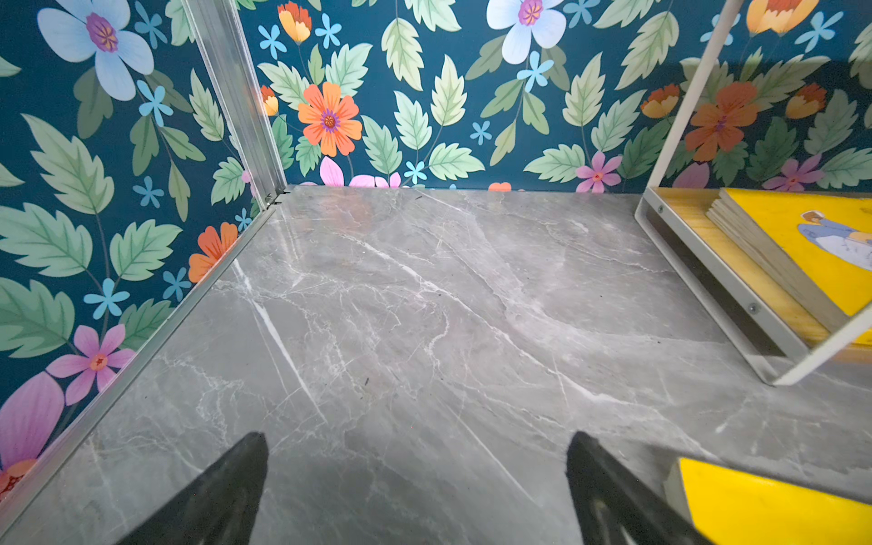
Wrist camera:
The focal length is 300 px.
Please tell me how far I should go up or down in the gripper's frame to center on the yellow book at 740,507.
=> Down: 2.5 in
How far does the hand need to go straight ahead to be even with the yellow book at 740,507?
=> 0.7 in
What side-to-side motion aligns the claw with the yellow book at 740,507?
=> Right: 5.9 in
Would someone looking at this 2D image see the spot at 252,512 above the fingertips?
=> No
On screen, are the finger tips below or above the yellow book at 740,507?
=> Above
